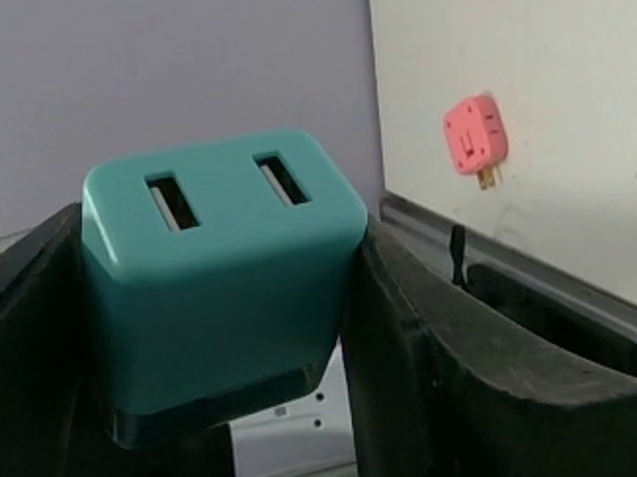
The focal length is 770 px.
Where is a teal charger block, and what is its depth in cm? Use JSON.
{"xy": [212, 262], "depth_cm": 10.5}
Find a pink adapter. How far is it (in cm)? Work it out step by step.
Location: (473, 137)
Edges: (465, 97), (490, 186)
Span in the image = √((490 - 465)² + (186 - 97)²) = 92 px
Actual span ≈ 7.8 cm
Distance = focal length · actual span / span in the image = 770 · 7.8 / 92 = 65.3 cm
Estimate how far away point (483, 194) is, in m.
0.654
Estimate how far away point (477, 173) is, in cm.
64.4
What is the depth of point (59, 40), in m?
0.760
